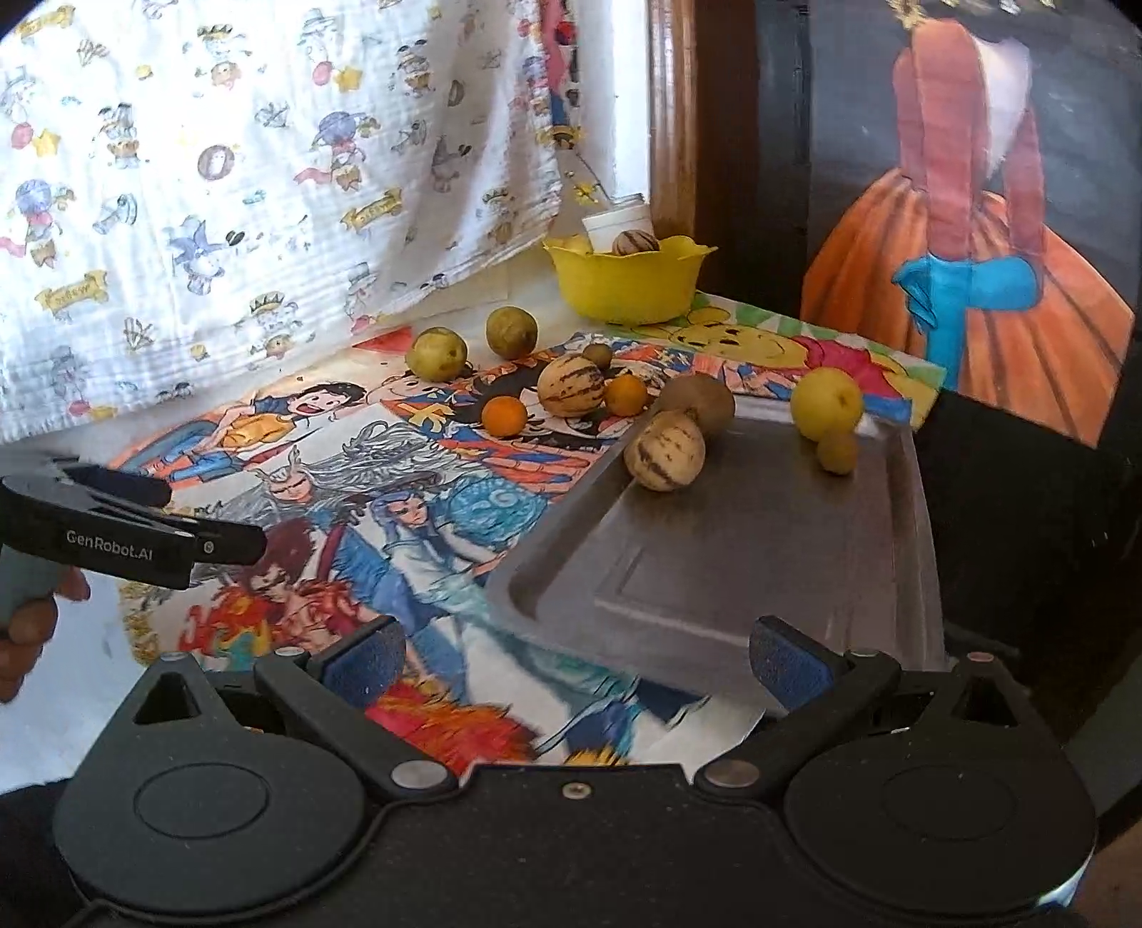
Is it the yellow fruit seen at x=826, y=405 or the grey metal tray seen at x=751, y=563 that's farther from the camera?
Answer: yellow fruit
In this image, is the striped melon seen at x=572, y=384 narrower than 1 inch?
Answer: No.
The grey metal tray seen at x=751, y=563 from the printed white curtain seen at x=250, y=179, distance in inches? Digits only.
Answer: 19.4
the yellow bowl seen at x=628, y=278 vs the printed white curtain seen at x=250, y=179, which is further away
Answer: yellow bowl
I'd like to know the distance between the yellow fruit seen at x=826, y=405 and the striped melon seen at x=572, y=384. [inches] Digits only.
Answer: 7.2
